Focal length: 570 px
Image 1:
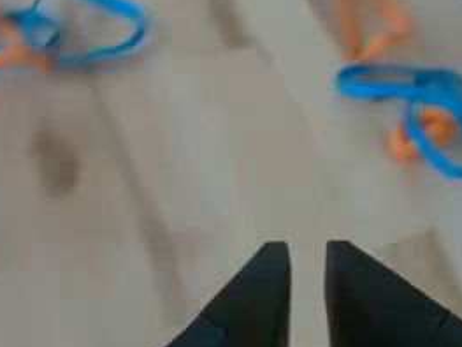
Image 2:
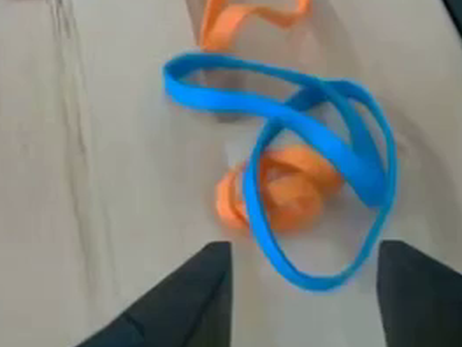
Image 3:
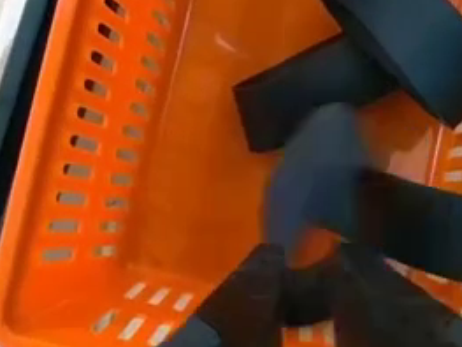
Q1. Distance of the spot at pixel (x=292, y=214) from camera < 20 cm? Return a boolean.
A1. True

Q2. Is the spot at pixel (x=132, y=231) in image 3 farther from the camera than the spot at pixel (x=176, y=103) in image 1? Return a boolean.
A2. False

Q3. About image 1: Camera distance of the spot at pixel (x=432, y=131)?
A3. 26.6 cm

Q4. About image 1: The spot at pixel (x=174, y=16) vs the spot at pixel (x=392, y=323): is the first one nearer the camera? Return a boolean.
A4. False

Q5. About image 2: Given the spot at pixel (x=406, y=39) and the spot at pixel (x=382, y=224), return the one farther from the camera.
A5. The spot at pixel (x=406, y=39)

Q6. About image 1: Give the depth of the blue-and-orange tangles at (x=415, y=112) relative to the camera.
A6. 27.3 cm

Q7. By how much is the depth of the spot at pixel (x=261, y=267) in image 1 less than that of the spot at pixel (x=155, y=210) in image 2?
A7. 6.6 cm

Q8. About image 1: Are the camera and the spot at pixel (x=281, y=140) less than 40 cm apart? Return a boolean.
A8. True

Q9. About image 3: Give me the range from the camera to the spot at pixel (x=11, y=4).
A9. 18.0 cm

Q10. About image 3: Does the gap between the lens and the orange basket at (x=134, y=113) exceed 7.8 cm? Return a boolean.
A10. True

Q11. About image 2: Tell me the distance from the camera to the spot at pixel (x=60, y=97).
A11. 17.1 cm

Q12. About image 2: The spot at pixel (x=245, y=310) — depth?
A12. 14.8 cm

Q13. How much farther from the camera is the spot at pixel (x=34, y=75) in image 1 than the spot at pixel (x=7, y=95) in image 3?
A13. 11.6 cm

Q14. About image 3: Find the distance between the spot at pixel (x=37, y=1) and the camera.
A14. 17.5 cm

